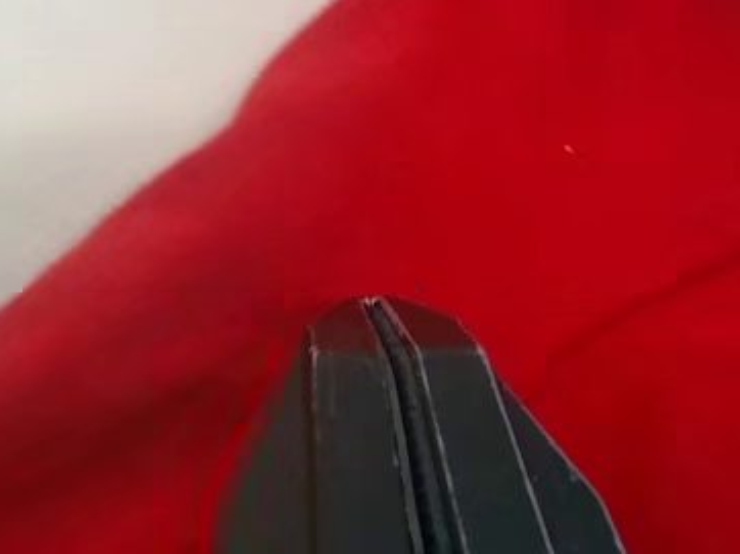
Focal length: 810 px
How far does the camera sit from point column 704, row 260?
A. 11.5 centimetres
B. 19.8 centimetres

A.

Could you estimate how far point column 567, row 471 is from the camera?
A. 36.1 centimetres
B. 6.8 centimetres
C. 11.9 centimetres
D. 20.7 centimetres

B.

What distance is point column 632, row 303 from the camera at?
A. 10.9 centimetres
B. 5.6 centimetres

A.

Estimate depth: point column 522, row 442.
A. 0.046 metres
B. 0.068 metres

B.

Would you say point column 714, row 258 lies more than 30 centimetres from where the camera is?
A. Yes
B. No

B.

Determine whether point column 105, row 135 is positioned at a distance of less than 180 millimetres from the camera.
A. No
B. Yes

B.

